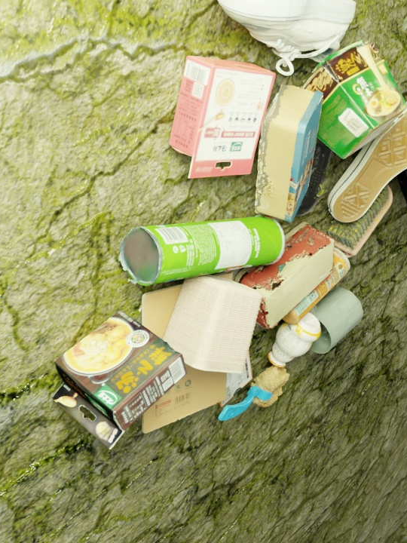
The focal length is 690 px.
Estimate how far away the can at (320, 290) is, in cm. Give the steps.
Opposite edges: (344, 253), (292, 324)
Physical span across the view ≈ 14.6 cm
Span in pixels = sqrt((344 - 292)^2 + (324 - 253)^2) = 88 px
Distance = focal length * physical span / span in pixels = 690 * 14.6 / 88 = 114.5 cm
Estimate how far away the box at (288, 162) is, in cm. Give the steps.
Opposite edges: (297, 87), (275, 218)
Physical span across the view ≈ 17.1 cm
Span in pixels = sqrt((297 - 275)^2 + (218 - 87)^2) = 133 px
Distance = focal length * physical span / span in pixels = 690 * 17.1 / 133 = 88.7 cm
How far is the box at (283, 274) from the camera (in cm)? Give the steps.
Opposite edges: (256, 317), (333, 244)
Physical span across the view ≈ 16.4 cm
Span in pixels = sqrt((333 - 256)^2 + (317 - 244)^2) = 106 px
Distance = focal length * physical span / span in pixels = 690 * 16.4 / 106 = 106.8 cm
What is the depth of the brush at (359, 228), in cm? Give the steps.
Opposite edges: (387, 185), (340, 249)
Physical span across the view ≈ 13.7 cm
Span in pixels = sqrt((387 - 340)^2 + (249 - 185)^2) = 79 px
Distance = focal length * physical span / span in pixels = 690 * 13.7 / 79 = 119.7 cm
